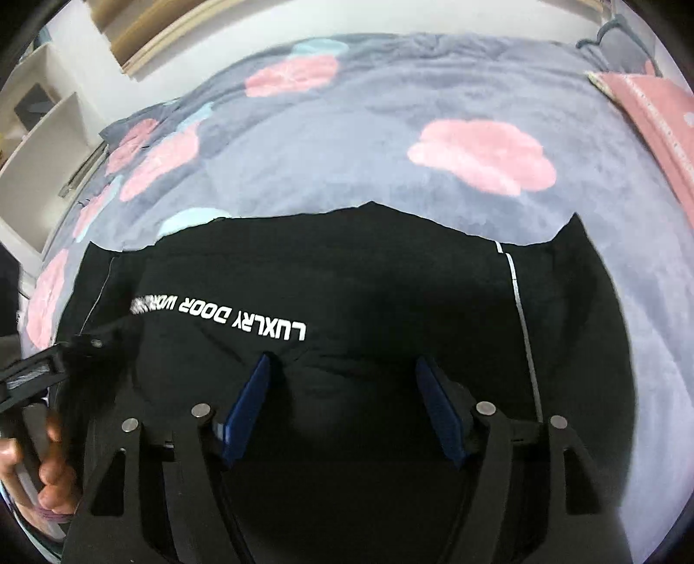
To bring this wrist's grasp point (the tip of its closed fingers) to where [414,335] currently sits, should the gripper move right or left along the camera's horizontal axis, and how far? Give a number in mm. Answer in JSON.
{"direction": "right", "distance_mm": 28}

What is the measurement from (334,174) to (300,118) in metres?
0.152

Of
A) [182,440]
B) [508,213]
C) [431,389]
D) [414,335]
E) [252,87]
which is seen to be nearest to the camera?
[182,440]

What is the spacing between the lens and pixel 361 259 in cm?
12.6

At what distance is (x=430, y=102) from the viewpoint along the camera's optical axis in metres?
0.262

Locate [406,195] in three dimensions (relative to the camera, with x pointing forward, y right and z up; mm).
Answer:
(202, 49, 76)

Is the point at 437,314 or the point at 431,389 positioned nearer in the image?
the point at 431,389

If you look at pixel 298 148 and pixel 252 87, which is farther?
pixel 252 87

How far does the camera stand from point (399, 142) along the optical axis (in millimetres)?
237

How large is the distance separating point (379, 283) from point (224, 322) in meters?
0.077

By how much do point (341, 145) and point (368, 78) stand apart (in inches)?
7.80

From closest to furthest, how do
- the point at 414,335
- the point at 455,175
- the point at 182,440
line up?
the point at 182,440
the point at 414,335
the point at 455,175

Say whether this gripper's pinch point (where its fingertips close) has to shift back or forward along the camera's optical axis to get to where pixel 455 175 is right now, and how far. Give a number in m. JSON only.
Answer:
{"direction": "forward", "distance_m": 0.070}

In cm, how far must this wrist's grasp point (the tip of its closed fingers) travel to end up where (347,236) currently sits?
6.4

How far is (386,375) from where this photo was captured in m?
0.100

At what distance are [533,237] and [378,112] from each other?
23.5 cm

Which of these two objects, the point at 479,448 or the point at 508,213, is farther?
the point at 508,213

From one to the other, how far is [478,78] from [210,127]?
0.456m

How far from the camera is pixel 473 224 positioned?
175 millimetres

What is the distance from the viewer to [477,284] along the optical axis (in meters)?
0.118

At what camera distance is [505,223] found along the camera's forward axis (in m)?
0.168

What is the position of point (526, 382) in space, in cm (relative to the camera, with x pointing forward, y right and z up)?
(9.3, 8.0, -4.1)

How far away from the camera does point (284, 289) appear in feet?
0.403

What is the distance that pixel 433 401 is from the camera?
0.267ft

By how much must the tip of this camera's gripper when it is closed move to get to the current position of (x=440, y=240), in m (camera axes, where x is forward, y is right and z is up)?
(0.004, 0.049, 0.063)

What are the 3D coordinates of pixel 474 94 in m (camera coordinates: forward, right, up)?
(0.253, 0.171, 0.258)

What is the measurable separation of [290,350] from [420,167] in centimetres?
19.1
